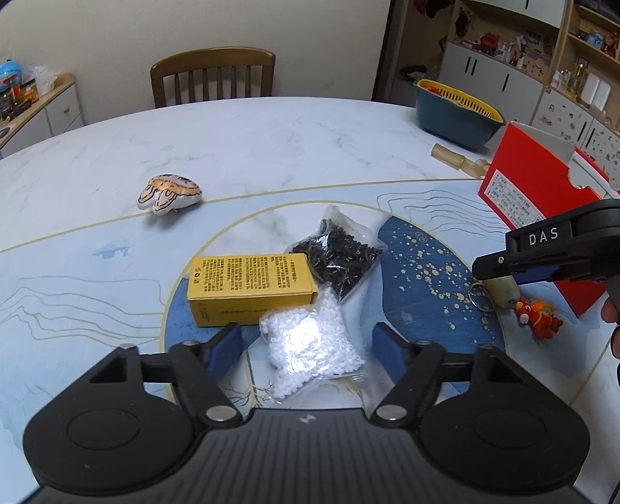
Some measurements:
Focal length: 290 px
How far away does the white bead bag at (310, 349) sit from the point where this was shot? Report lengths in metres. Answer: 0.138 metres
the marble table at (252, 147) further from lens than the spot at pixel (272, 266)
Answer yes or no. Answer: yes
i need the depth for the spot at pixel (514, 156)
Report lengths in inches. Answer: 9.9 inches
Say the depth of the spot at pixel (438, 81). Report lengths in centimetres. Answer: 199.4 centimetres
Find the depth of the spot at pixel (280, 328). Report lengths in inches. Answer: 5.9 inches
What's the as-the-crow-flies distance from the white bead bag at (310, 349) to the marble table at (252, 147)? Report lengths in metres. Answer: 0.265 metres
